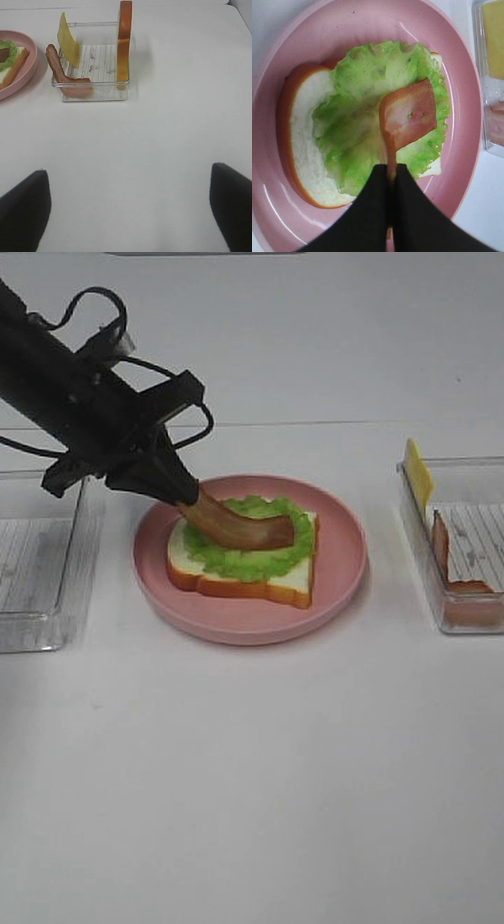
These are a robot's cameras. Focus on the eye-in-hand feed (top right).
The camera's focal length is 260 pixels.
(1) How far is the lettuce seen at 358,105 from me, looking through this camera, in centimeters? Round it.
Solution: 16 cm from the camera.
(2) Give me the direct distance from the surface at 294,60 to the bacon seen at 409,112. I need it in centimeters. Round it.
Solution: I'd say 8 cm.
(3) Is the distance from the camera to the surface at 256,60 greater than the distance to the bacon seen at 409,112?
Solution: No.
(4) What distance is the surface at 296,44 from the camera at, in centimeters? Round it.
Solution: I'd estimate 15 cm.
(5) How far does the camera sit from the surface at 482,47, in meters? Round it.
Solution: Roughly 0.28 m.
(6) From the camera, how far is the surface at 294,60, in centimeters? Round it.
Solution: Looks like 16 cm.
